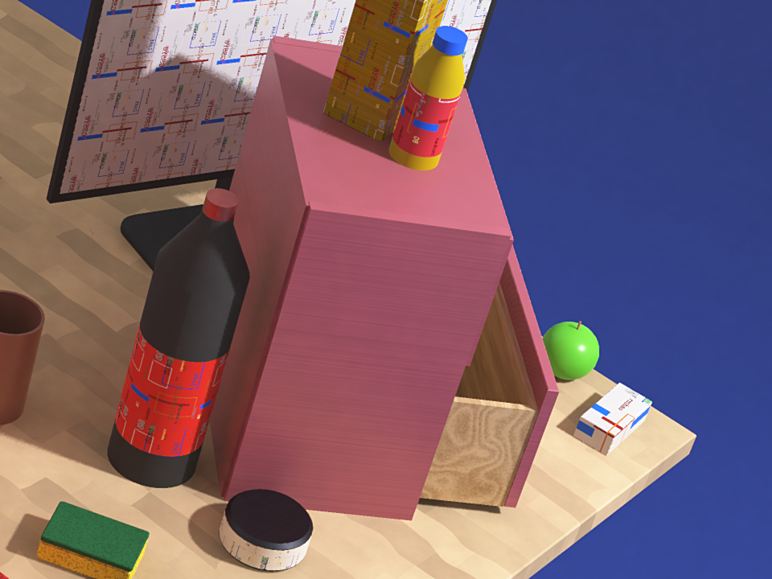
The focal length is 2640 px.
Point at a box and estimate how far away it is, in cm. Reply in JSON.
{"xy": [612, 419], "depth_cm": 277.4}
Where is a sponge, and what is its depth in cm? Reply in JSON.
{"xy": [92, 544], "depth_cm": 240.2}
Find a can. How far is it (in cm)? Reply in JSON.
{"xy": [265, 530], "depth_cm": 246.9}
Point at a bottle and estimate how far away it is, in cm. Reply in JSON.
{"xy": [181, 349], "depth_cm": 244.0}
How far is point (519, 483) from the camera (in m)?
2.612
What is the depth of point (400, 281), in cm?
241.6
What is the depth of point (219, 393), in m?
2.612
